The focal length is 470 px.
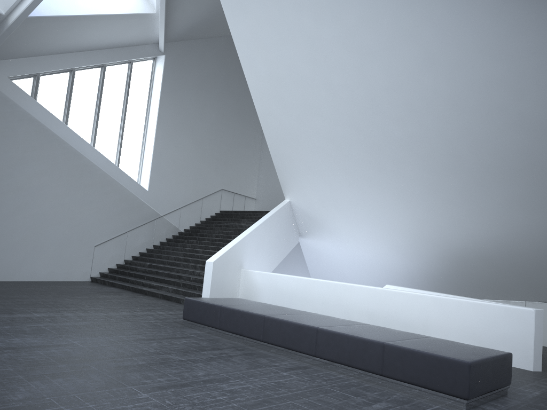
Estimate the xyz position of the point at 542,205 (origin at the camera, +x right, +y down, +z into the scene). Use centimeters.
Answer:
(564, 2, 993)

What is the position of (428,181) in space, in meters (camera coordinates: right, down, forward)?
(3.87, -0.58, 11.85)

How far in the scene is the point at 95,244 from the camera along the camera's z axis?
17.3 metres

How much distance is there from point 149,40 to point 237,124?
728 cm

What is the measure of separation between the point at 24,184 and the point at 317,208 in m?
9.61

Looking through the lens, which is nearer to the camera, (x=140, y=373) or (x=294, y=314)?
(x=140, y=373)

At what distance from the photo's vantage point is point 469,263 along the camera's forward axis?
1305cm

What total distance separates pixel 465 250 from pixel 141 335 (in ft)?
28.9

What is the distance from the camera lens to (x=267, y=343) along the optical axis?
782 centimetres

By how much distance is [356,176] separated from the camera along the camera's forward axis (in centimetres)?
1383

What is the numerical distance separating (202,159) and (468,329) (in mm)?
15885

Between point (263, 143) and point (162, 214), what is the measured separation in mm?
9037

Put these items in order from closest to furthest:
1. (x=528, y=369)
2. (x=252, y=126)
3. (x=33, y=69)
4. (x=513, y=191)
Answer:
(x=528, y=369), (x=513, y=191), (x=33, y=69), (x=252, y=126)

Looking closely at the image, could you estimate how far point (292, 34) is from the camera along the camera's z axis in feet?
37.7

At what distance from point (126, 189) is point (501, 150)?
13659 mm

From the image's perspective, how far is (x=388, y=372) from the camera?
6.24m

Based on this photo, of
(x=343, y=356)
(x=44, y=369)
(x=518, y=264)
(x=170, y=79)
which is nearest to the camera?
(x=44, y=369)

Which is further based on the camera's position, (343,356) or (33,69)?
(33,69)

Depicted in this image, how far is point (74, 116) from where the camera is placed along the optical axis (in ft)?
55.9

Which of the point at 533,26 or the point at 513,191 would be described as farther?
the point at 513,191

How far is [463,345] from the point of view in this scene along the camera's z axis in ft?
22.3

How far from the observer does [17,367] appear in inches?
217

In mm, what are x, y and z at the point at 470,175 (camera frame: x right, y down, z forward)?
(4462, -660, 10739)
